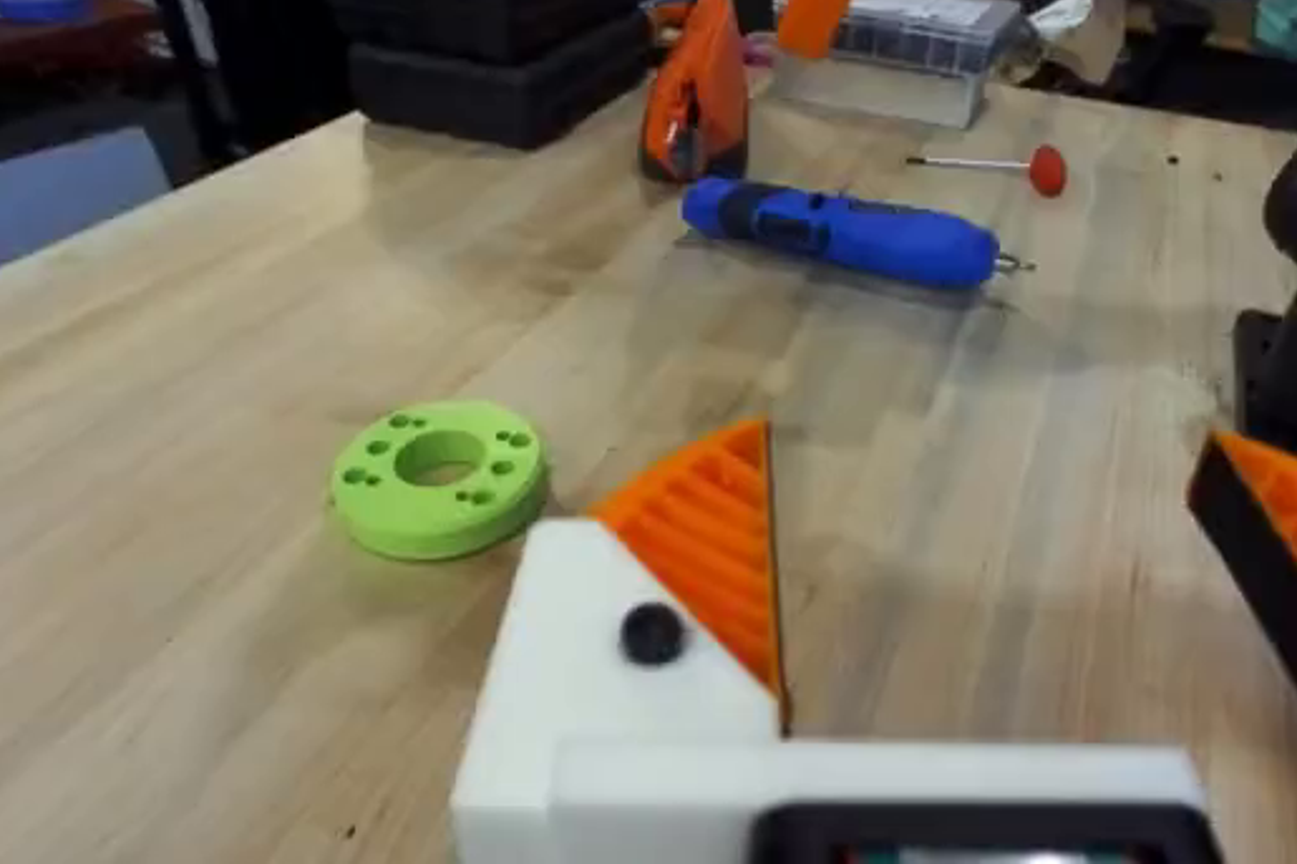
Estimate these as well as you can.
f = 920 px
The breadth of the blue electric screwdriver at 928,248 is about 40 millimeters.
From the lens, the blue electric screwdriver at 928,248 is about 555 millimeters away.
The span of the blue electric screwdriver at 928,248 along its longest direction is 228 millimeters.
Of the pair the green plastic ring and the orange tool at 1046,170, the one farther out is the orange tool.
